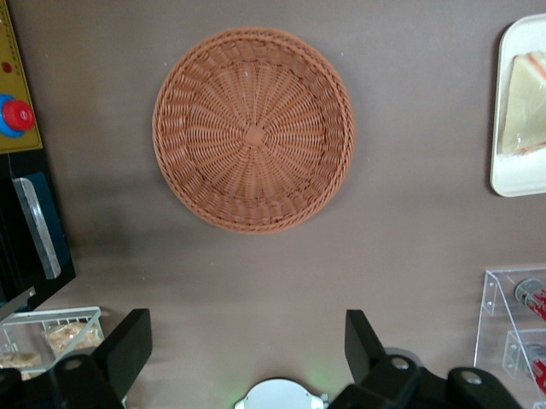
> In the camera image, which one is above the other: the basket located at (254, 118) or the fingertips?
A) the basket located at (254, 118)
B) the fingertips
A
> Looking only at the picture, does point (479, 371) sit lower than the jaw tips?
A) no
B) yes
B
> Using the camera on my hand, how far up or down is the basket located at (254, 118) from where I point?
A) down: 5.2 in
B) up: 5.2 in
B
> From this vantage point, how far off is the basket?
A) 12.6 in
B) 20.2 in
B
